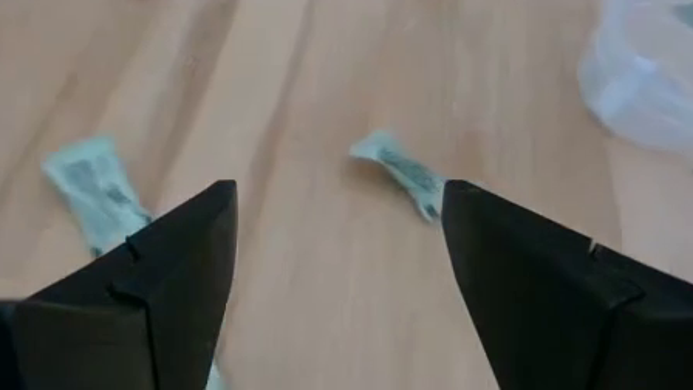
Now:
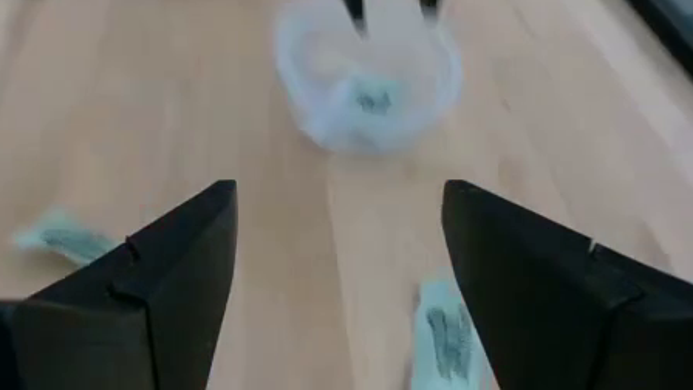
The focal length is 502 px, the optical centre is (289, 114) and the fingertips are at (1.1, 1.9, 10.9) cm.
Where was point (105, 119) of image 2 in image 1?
[410, 54]
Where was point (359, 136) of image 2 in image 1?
[642, 128]
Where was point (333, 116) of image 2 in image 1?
[623, 100]
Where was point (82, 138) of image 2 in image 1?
[392, 68]
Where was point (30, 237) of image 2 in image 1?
[361, 151]
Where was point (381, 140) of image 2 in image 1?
[663, 138]
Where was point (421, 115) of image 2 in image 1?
out of view
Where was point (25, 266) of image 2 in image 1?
[356, 176]
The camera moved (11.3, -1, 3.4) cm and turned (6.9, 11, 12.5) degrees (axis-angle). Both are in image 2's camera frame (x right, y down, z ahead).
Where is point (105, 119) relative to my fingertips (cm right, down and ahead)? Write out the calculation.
Match in image 1: (410, 54)
Lens distortion: small
Without the rotation = (410, 54) rotated by (-6.9, -11, -12.5) degrees = (303, 102)
Shift in x = 303 − 105 = 198 px
Pixels from centre = 303 − 289 = 14 px
Depth = (focal length × move right − pixels from centre × move ahead) / shift = (502 × 11.3 − 14 × 3.4) / 198 = (5672.6 − 47.6) / 198 = 5625 / 198 = 28.4 cm
Right of the camera = (x − centre x) × depth / focal length = (105 − 289) × 28.4 / 502 = -10.4 cm
Down from the camera = (y − centre y) × depth / focal length = (119 − 114) × 28.4 / 502 = 0.3 cm
From the fingertips = (right, down, depth) − fingertips = (-10.4, 0.3, 28.4) − (1.1, 1.9, 10.9) = (-11.5, -1.6, 17.5) cm
Would the fingertips close on that exact spot? no
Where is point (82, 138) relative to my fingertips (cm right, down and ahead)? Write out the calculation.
Match in image 1: (392, 68)
Lens distortion: small
Without the rotation = (392, 68) rotated by (-6.9, -11, -12.5) degrees = (289, 118)
Shift in x = 289 − 82 = 207 px
Pixels from centre = 289 − 289 = 0 px
Depth = (focal length × move right − pixels from centre × move ahead) / shift = (502 × 11.3 − 0 × 3.4) / 207 = (5672.6 − 0) / 207 = 5672.6 / 207 = 27.4 cm
Right of the camera = (x − centre x) × depth / focal length = (82 − 289) × 27.4 / 502 = -11.3 cm
Down from the camera = (y − centre y) × depth / focal length = (138 − 114) × 27.4 / 502 = 1.3 cm
From the fingertips = (right, down, depth) − fingertips = (-11.3, 1.3, 27.4) − (1.1, 1.9, 10.9) = (-12.4, -0.6, 16.5) cm
Would the fingertips close on that exact spot? no
